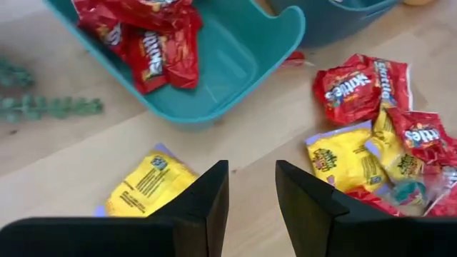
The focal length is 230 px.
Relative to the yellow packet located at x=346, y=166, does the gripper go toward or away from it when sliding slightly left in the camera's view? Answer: away from
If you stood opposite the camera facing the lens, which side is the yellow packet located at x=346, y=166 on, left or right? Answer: left
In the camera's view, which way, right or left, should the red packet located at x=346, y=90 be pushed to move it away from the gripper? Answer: right
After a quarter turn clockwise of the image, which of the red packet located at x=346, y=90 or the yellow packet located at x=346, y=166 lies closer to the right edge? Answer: the red packet
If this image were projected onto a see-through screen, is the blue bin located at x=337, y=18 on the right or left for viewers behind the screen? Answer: left
